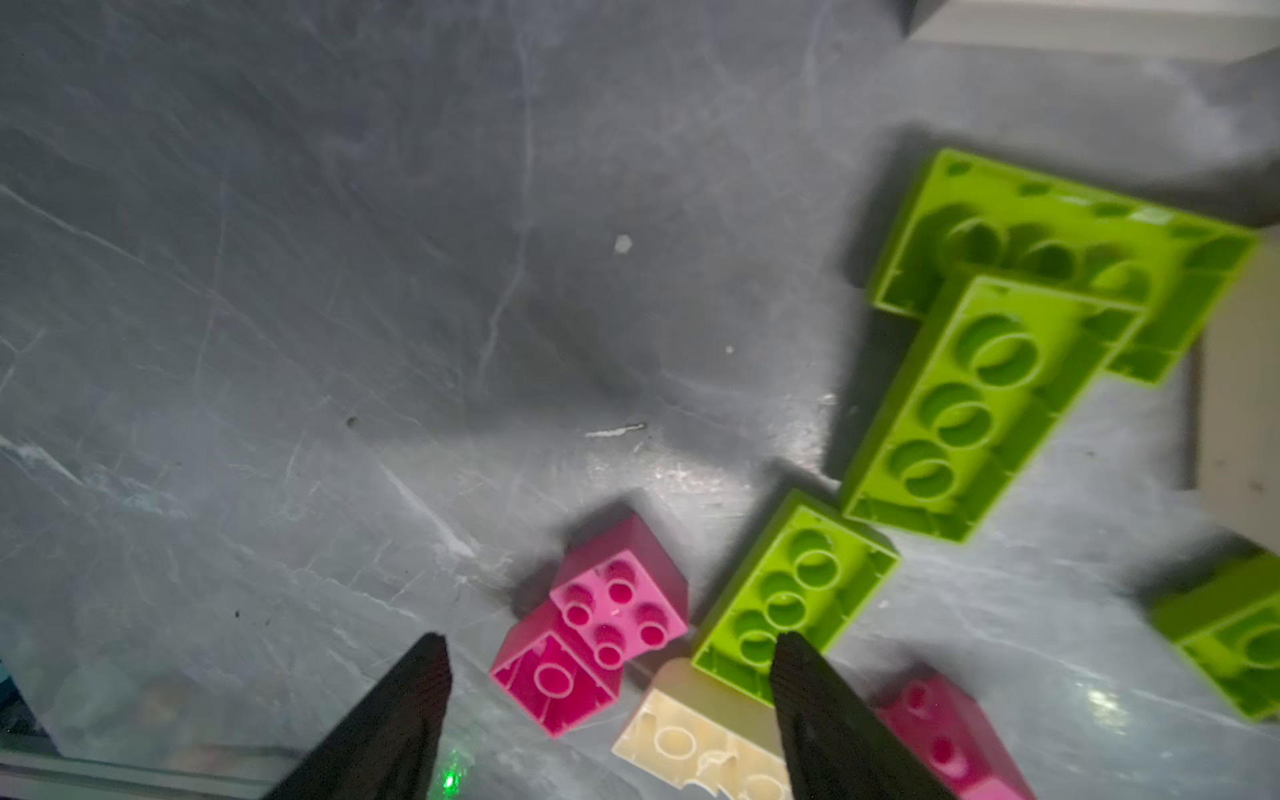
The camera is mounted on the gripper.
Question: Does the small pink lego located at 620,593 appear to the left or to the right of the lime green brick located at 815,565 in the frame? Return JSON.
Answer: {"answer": "left"}

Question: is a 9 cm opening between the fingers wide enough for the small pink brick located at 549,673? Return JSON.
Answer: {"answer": true}

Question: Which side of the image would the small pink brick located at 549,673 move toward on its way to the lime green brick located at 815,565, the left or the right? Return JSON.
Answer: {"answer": "right"}

